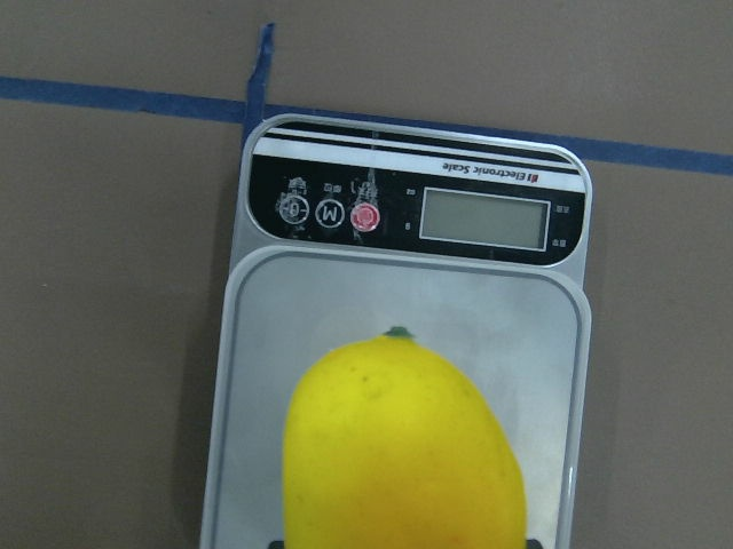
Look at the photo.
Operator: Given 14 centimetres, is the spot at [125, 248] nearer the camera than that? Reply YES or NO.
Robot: NO
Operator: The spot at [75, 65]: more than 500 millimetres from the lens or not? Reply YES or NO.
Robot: NO
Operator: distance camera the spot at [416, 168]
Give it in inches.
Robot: 8.7
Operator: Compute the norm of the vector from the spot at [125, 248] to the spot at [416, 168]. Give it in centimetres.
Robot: 13.1
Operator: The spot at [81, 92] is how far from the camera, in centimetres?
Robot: 23.0
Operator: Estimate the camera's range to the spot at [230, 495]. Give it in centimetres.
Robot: 20.3
